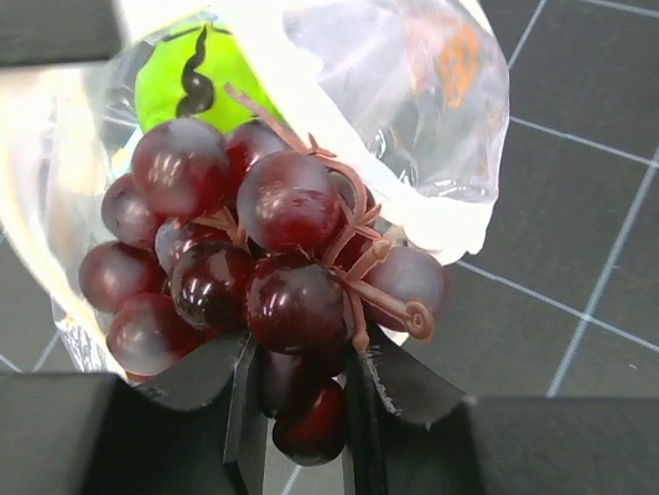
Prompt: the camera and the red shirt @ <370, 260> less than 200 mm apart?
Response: I don't see a red shirt.

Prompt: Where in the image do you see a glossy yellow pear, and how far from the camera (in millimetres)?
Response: I don't see a glossy yellow pear.

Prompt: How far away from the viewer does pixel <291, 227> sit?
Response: Estimated at 98 mm.

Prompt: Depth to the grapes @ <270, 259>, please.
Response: Close to 101 mm.

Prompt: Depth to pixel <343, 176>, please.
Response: Estimated at 112 mm.

